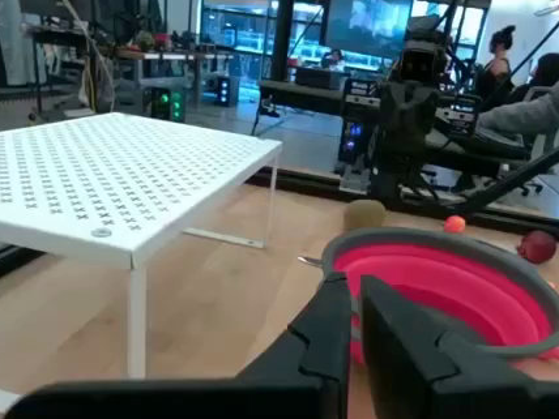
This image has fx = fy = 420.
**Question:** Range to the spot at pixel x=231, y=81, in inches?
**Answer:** 175.0in

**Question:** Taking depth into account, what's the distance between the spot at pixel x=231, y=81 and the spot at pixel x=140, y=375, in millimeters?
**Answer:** 4448mm

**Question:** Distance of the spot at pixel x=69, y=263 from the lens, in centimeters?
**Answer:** 46.2cm

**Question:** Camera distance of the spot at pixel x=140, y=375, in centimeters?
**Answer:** 25.0cm

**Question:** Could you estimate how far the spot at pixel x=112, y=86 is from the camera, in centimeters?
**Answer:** 413.6cm

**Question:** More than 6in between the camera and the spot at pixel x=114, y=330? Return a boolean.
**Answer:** true

